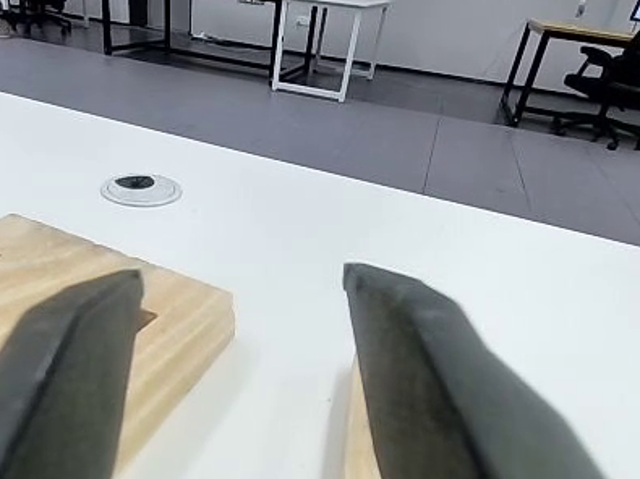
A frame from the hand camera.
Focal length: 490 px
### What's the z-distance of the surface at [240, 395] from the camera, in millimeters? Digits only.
198

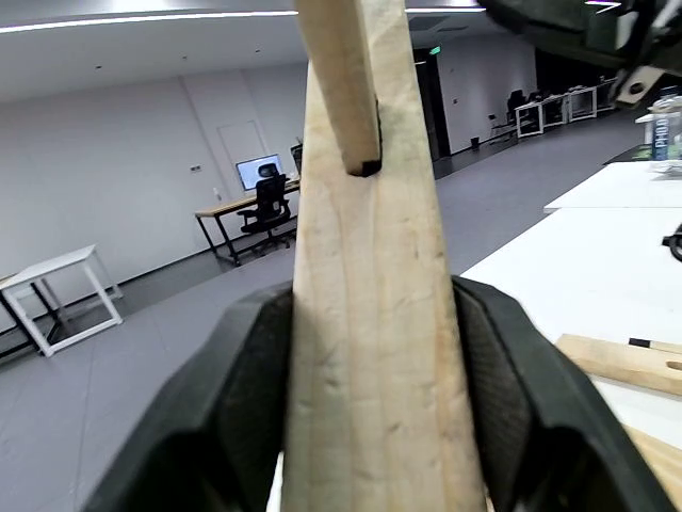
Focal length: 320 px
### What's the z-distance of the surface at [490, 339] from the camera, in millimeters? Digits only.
63

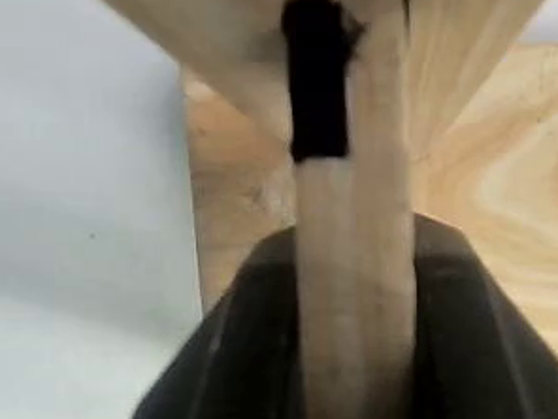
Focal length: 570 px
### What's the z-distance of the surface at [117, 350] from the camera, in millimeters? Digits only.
179

